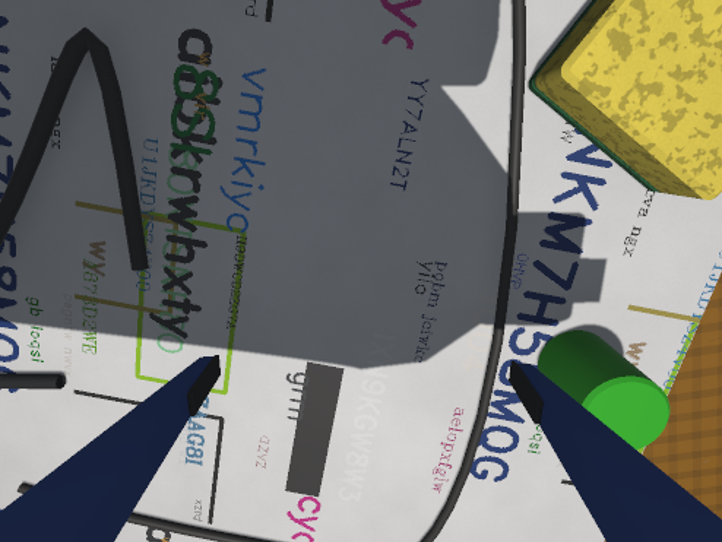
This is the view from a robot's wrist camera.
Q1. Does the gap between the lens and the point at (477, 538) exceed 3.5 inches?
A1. Yes

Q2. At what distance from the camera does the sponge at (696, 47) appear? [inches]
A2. 4.8 inches

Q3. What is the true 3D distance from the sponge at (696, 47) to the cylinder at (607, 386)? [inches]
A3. 4.3 inches

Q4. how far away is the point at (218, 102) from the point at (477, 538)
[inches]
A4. 9.3 inches

